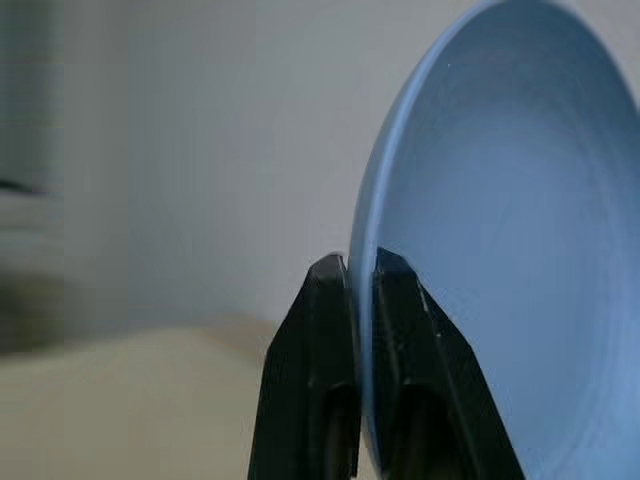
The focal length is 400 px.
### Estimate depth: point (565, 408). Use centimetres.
16.0 cm

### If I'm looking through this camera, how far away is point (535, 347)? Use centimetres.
15.6 cm

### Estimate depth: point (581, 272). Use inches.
6.8 in

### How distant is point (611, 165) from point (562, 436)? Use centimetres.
11.7 cm

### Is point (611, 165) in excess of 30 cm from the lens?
No

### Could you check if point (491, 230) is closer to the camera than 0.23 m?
Yes

